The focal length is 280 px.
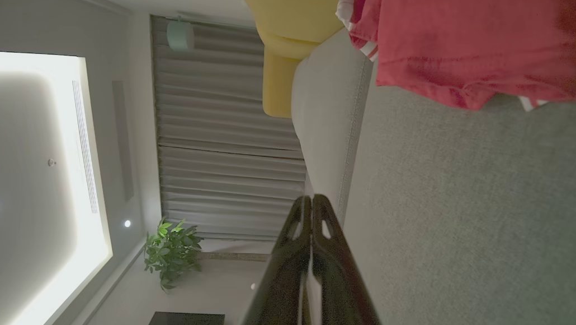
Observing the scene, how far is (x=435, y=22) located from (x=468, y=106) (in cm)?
4.9

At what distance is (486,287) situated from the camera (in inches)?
5.29

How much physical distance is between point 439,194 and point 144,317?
10.756 feet

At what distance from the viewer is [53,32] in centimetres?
230.5

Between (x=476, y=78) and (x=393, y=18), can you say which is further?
(x=393, y=18)

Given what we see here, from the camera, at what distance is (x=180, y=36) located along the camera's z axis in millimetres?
3090

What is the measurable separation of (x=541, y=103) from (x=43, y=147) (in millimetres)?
2942

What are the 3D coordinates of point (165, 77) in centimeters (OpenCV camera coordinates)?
(-142.9, -99.0, 341.9)

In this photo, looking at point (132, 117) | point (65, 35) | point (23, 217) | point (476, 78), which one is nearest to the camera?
point (476, 78)

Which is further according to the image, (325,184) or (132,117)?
(132,117)

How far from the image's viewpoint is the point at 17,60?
1994 millimetres

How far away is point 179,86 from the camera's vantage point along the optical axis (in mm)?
3449

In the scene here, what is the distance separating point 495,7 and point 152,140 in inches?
152.35

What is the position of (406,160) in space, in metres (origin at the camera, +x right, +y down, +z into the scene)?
(0.102, -0.002, 0.230)

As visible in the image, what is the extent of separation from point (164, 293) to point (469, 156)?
11.442 feet

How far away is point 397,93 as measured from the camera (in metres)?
0.27

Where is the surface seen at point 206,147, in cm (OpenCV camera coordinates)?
(-103.8, -18.4, 365.8)

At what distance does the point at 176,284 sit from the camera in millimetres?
3135

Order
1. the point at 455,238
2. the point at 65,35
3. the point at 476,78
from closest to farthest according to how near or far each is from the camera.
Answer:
the point at 476,78, the point at 455,238, the point at 65,35

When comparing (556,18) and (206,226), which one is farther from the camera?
(206,226)

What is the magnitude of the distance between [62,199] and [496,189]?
3111 mm

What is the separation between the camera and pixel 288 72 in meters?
2.67

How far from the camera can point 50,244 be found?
2340 millimetres
